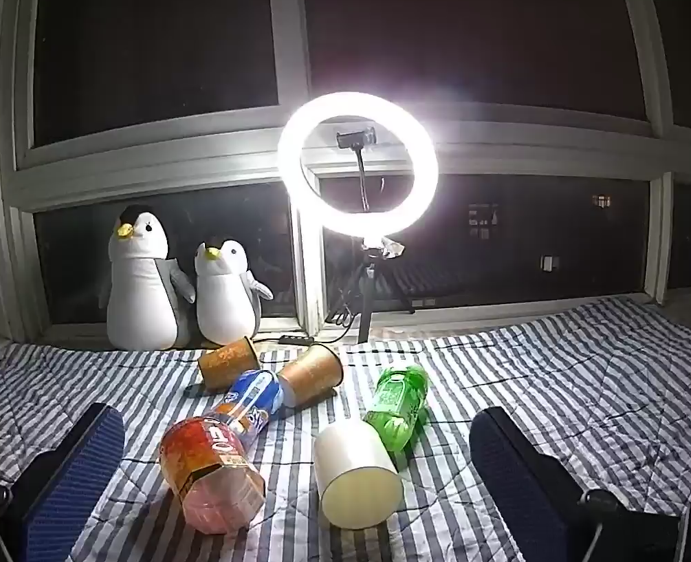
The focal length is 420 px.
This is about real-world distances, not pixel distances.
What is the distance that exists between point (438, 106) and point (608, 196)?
0.480 metres

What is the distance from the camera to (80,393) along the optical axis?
0.571 meters

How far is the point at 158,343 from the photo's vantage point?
74.4cm

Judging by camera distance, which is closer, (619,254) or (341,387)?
(341,387)

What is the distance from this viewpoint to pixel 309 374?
0.559 m

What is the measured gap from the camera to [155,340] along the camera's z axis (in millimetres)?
742

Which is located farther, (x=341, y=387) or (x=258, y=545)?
(x=341, y=387)

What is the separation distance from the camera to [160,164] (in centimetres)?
76.0

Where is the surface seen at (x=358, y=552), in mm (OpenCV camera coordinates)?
(17, 231, 311)

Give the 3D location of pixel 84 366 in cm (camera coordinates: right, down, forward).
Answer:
(-47.1, 15.8, 65.6)

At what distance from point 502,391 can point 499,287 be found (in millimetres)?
403

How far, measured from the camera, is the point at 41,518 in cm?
5.9

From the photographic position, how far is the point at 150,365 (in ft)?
2.234

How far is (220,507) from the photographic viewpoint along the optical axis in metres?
0.313

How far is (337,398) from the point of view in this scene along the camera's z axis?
0.579m

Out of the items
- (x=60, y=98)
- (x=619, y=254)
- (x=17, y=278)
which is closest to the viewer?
(x=60, y=98)

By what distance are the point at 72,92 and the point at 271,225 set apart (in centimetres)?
56.1

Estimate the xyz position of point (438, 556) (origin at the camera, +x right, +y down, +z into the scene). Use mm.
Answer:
(85, 231, 299)

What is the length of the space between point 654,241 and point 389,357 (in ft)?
2.592

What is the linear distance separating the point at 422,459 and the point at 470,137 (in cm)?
61.4

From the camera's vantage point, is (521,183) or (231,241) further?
(521,183)

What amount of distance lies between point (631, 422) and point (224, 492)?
0.491 metres

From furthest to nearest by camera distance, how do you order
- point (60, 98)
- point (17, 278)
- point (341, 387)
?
point (17, 278) > point (60, 98) > point (341, 387)
